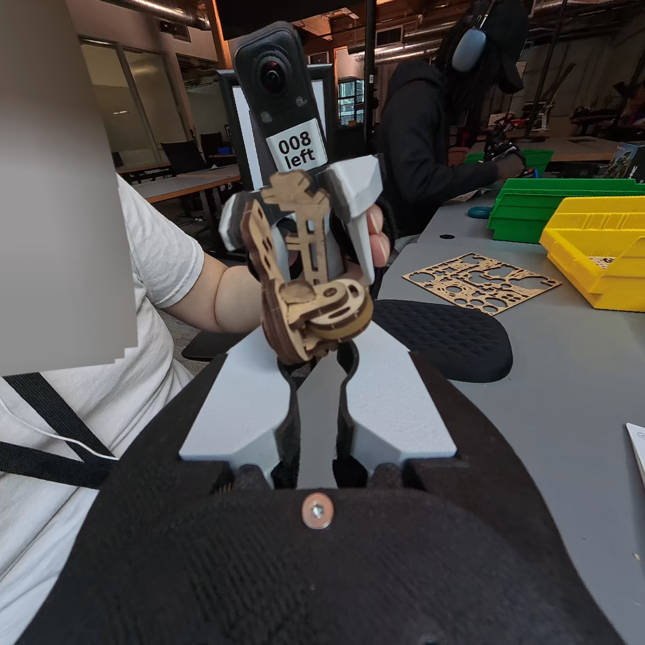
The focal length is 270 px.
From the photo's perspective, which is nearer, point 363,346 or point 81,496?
point 363,346

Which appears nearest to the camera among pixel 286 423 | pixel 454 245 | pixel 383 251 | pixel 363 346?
pixel 286 423

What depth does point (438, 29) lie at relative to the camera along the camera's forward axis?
4.959 metres

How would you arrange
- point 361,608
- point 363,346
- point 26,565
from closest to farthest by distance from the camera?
1. point 361,608
2. point 363,346
3. point 26,565

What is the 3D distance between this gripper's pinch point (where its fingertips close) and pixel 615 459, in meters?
0.262

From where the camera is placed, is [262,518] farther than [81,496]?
No

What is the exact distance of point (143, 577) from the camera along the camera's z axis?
0.042 meters

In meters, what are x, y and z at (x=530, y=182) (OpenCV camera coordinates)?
(0.524, -0.353, 0.682)

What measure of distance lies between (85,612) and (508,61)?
4.632ft

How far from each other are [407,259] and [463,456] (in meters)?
0.535

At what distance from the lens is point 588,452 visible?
213 millimetres

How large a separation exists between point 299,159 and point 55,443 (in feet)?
0.938

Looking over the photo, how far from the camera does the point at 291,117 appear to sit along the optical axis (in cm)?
18.6

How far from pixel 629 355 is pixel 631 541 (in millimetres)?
212

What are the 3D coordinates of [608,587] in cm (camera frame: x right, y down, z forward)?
(16.1, 15.0, 15.3)

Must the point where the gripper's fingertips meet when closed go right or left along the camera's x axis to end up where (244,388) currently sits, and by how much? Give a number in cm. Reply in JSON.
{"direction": "left", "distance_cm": 2.2}

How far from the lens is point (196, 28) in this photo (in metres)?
4.429

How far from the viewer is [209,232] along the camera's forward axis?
10.582 ft

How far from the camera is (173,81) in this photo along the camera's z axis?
4605mm

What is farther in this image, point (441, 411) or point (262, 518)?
point (441, 411)

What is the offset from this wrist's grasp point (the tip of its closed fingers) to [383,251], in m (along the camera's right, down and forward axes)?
(0.034, -0.024, -0.012)

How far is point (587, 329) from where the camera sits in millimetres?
335

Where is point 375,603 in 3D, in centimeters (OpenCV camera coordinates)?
(0.8, 4.1, 4.0)

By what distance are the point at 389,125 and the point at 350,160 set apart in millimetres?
966

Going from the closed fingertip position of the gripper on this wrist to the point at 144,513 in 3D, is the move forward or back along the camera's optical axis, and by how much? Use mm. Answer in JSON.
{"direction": "back", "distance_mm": 100}

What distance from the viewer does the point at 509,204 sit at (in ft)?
1.872

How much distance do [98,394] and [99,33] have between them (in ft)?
19.924
